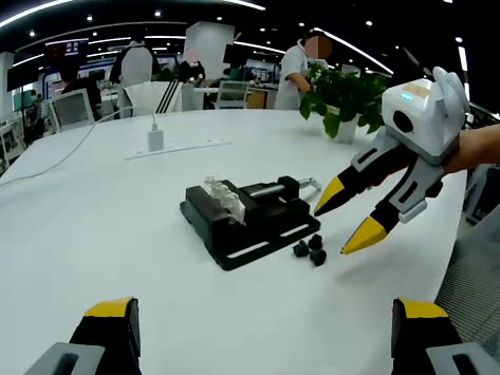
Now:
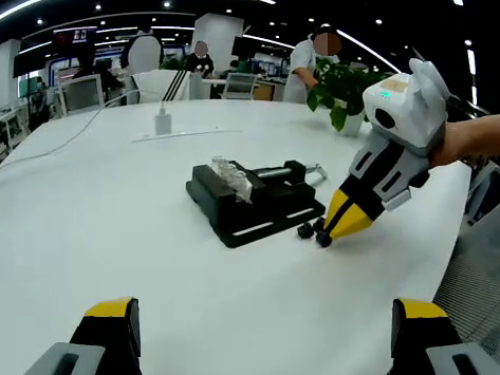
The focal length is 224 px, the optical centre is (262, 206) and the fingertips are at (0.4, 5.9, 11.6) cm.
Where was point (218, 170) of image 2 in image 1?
[211, 192]
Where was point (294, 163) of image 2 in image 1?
[287, 179]
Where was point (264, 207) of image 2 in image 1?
[258, 228]
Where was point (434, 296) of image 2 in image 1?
[435, 299]
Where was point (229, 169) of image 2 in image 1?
[222, 190]
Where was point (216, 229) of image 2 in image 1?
[210, 252]
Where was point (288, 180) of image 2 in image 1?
[281, 196]
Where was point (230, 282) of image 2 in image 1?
[227, 305]
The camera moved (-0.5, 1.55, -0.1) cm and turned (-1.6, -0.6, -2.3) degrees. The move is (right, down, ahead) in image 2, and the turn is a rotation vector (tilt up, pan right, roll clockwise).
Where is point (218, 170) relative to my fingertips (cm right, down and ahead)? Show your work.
Match in image 1: (211, 192)
Lens distortion: small
Corrected for the turn = (211, 192) rotated by (1.6, 0.6, 2.3) degrees = (214, 184)
Parallax in y = 184 - 170 = 14 px
Pixels from centre = 184 - 206 = -22 px
Depth = (focal length * move down - pixels from centre * move ahead) / parallax = (224 * 1.55 - (-22) * (-0.1)) / 14 = (347.2 - 2.2) / 14 = 345 / 14 = 24.6 cm
Right of the camera = (x - centre x) * depth / focal length = (218 - 262) * 24.6 / 224 = -4.8 cm
Down from the camera = (y - centre y) * depth / focal length = (170 - 206) * 24.6 / 224 = -4.0 cm
From the fingertips = (right, down, depth) - fingertips = (-4.8, -4.0, 24.6) - (0.4, 5.9, 11.6) = (-5.2, -9.9, 13.0) cm
Between the fingers? no
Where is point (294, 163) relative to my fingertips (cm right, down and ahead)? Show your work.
Match in image 1: (287, 179)
Lens distortion: too large to triangulate
Depth: about 31.3 cm
Right of the camera: about 4.6 cm
Down from the camera: about -6.2 cm
From the fingertips = (right, down, depth) - fingertips = (4.6, -6.2, 31.3) - (0.4, 5.9, 11.6) = (4.2, -12.1, 19.7) cm
Between the fingers? no
